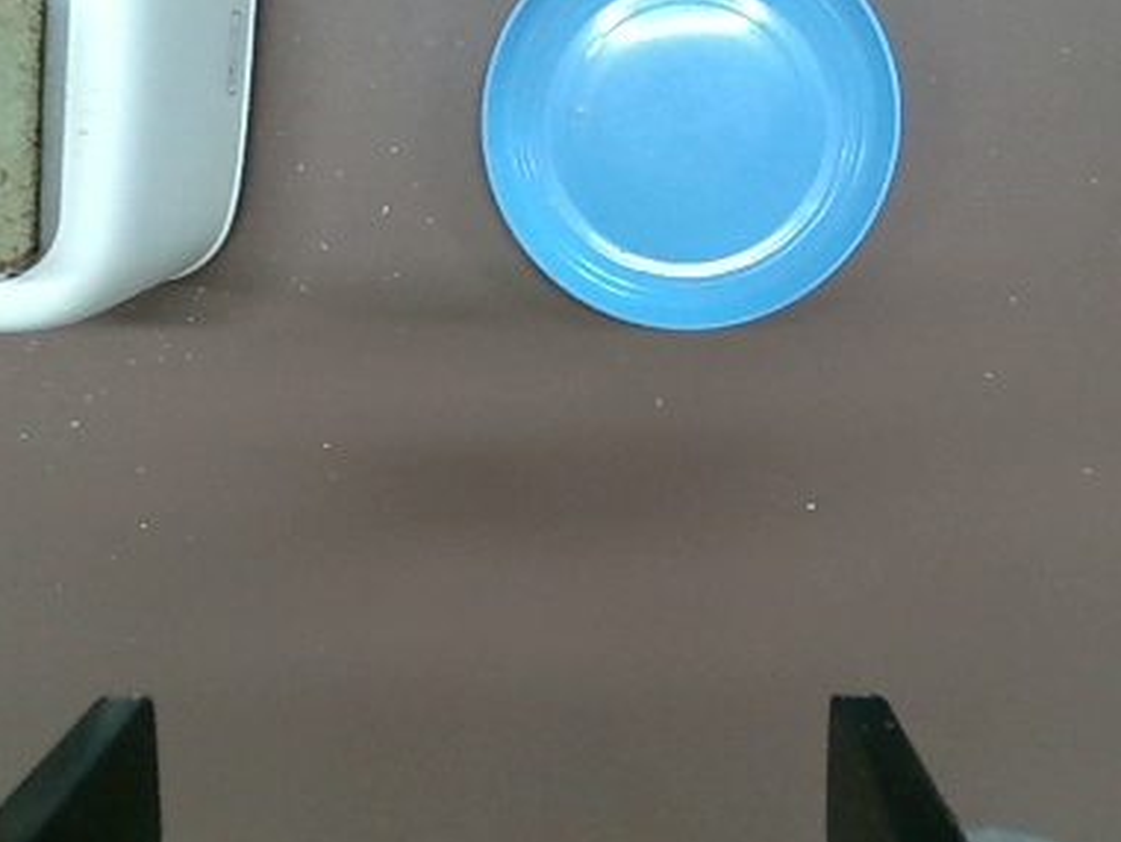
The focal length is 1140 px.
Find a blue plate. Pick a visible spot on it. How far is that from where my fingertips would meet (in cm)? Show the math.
Where the fingertips would meet: pixel (498, 720), depth ≈ 16.4 cm
Blue plate: pixel (692, 78), depth ≈ 55.3 cm
Forward = object depth − fingertip depth = 55.3 − 16.4 = 38.9 cm
Right of the fingertips ≈ 7.0 cm
Down from the fingertips ≈ -16.4 cm
Total distance = √(forward² + right² + down²) = √(38.9² + 7.0² + (-16.4)²) = 42.8 cm
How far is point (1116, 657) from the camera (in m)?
0.620
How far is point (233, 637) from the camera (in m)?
0.614
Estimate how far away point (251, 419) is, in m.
0.591
